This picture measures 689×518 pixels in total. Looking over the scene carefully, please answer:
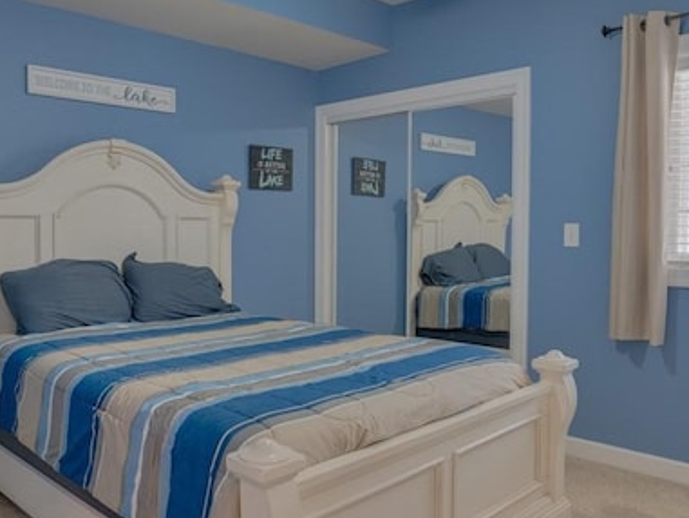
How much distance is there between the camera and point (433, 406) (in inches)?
75.5

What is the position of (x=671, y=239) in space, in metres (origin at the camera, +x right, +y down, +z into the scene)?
(1.52, -0.09, 3.06)

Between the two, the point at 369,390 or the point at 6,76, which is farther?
the point at 6,76

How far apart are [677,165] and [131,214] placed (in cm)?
274

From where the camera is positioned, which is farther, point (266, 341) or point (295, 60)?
point (295, 60)

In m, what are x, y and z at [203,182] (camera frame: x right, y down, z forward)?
(-0.89, -0.48, 3.81)

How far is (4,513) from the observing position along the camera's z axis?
96.6 inches

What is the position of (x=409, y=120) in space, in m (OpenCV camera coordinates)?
(0.41, -0.89, 4.03)

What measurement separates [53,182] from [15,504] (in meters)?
1.51

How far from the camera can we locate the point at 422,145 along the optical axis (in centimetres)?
400

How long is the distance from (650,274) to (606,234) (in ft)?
1.01

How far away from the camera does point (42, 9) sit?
303cm

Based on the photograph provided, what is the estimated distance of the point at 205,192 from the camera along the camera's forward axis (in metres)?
3.70

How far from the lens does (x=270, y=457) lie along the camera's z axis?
1.33m

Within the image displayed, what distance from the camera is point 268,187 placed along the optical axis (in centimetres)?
419

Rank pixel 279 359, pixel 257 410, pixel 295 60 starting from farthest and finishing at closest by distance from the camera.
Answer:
1. pixel 295 60
2. pixel 279 359
3. pixel 257 410

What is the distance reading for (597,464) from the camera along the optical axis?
10.8 ft

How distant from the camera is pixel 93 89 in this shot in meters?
3.24

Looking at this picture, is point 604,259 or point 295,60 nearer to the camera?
point 604,259

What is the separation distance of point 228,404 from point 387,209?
8.85 ft

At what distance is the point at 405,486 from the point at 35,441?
4.24ft

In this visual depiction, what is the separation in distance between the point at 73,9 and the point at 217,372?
2237mm

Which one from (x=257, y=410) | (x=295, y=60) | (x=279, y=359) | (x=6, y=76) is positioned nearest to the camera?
(x=257, y=410)
